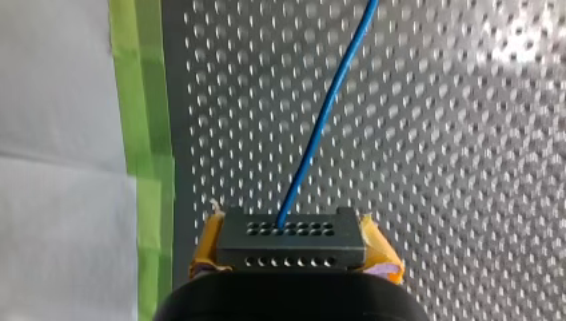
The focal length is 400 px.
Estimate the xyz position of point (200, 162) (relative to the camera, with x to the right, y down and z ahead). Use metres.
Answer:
(-0.085, -0.009, 0.405)

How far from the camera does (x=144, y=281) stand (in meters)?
0.464

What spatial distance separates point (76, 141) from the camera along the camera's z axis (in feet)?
1.369

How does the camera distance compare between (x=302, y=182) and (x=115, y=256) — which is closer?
(x=302, y=182)

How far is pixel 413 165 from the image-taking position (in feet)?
1.243

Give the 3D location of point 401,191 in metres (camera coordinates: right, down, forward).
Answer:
(0.113, 0.019, 0.389)

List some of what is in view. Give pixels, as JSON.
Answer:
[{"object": "blue cable", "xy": [321, 126]}, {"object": "black connector", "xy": [291, 234]}]

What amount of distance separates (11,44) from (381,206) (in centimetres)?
39.7

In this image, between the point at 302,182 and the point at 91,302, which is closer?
the point at 302,182

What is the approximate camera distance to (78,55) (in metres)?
0.386

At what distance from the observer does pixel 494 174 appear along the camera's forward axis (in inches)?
14.65

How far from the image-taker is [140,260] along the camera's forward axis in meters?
0.455

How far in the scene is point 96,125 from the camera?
16.05 inches

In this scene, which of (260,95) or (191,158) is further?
(191,158)

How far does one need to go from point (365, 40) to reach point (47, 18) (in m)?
0.296

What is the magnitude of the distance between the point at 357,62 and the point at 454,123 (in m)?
0.104

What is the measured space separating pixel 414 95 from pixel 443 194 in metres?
0.100

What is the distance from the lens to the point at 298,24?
13.74 inches
